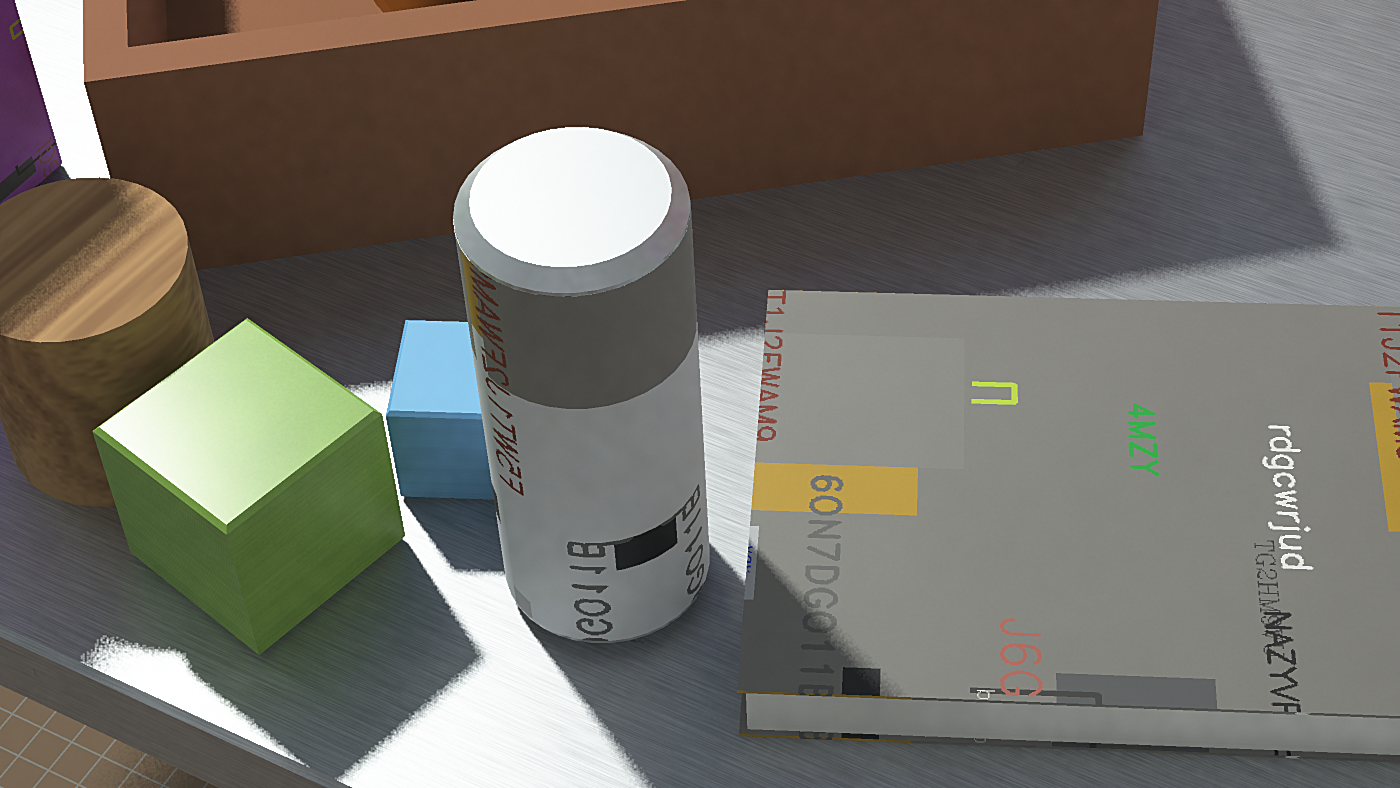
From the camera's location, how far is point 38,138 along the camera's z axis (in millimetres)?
777

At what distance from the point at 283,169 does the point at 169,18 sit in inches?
4.81

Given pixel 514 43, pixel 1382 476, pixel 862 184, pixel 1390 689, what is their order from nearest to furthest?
pixel 1390 689
pixel 1382 476
pixel 514 43
pixel 862 184

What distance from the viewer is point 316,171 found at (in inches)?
29.11

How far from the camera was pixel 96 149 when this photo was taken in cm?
79.6

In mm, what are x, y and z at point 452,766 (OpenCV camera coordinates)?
(-61, 91, 640)

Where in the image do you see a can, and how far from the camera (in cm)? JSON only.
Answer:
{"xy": [588, 378], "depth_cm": 58.5}

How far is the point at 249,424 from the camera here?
0.65 metres

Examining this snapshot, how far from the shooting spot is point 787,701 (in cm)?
63.3

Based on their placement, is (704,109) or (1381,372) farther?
(704,109)

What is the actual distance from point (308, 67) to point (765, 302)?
14.3 centimetres

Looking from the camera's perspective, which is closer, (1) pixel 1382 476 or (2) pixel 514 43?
(1) pixel 1382 476

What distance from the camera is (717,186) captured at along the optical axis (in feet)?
2.52

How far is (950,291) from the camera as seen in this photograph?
0.74 meters

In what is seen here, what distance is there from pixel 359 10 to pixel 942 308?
234mm

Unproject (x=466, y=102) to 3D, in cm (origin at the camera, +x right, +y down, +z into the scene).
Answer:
(-6.5, -8.1, 73.0)

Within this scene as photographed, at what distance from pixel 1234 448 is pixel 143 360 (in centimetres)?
28.1

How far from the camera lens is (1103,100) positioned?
0.77 m
